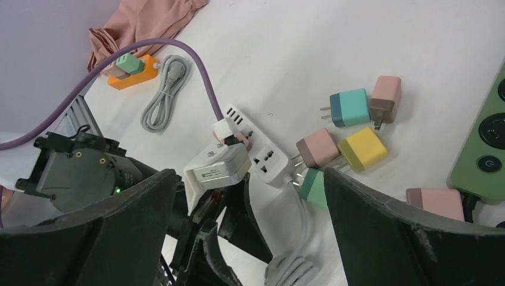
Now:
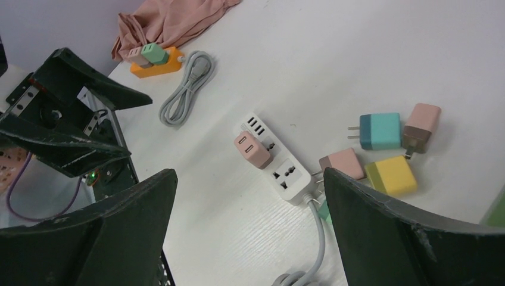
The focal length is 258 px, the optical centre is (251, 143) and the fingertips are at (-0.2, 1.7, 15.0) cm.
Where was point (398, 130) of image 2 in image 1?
[365, 104]
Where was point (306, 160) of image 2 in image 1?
[284, 145]
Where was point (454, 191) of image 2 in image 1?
[422, 152]
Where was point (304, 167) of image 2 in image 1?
[282, 151]
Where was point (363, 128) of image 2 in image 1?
[334, 107]
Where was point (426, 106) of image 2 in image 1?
[387, 78]
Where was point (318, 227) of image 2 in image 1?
[299, 207]
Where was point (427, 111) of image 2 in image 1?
[389, 82]
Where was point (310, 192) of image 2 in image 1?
[289, 173]
